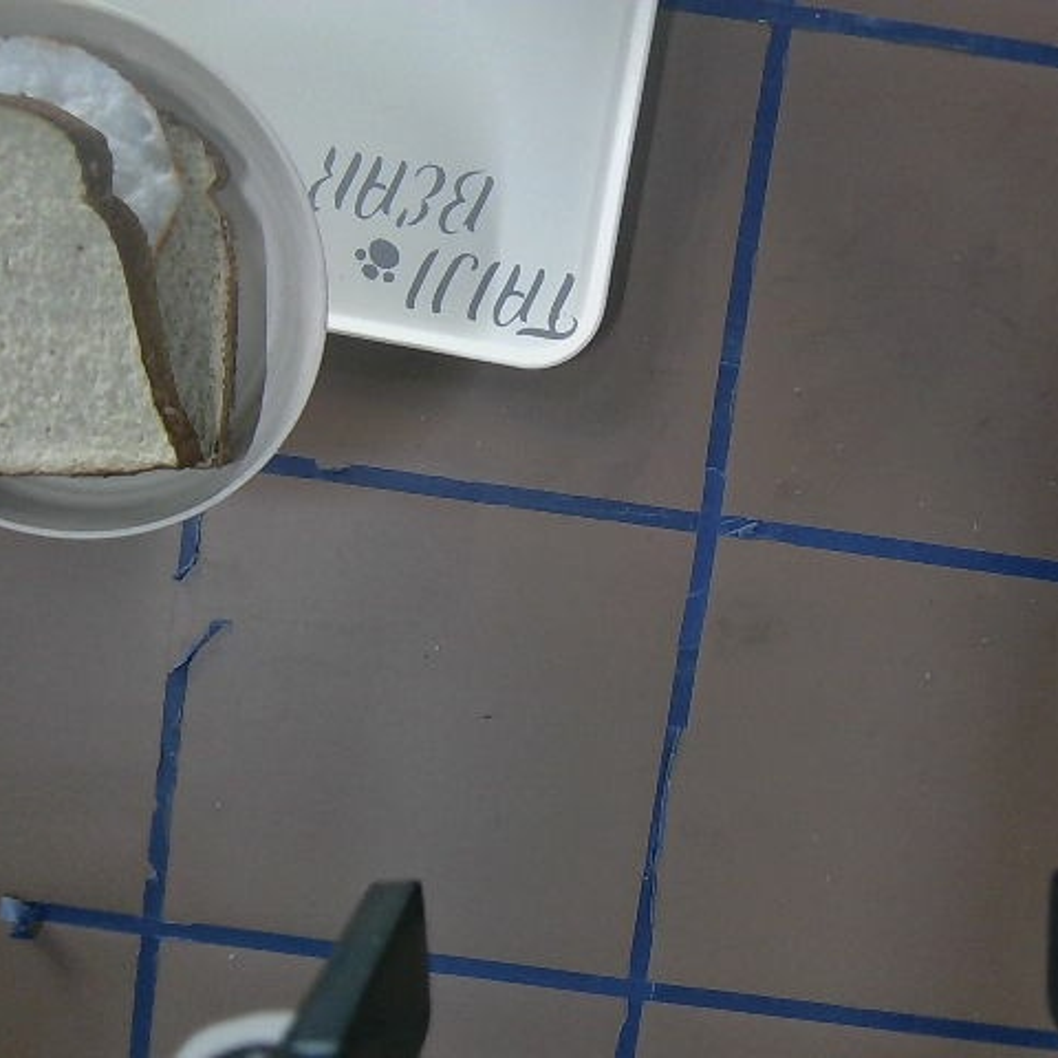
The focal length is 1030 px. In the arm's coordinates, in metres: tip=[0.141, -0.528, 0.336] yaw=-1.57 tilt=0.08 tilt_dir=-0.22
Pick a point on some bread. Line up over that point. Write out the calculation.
Bread: at (60, 384)
Going straight down, the gripper lands at: (670, 625)
Error right in the picture ≈ -0.206 m
Error up in the picture ≈ 0.105 m
Picture right, in the arm's axes = (cos(yaw), sin(yaw)) = (cos(-1.57), sin(-1.57)) = (0.001, -1.000)
Picture up, in the arm's axes = (-sin(yaw), cos(yaw)) = (1.000, 0.001)
Move = error right × picture right + error up × picture up = -0.206 × (0.001, -1.000) + 0.105 × (1.000, 0.001) = (0.105, 0.206) m
Target = tip + move = (0.141, -0.528) + (0.105, 0.206) = (0.246, -0.322) m
Length of the move = √(0.105² + 0.206²) = 0.231 m
Lined up before moving (within 0.02 m)? 0.231 ≥ 0.02, so no
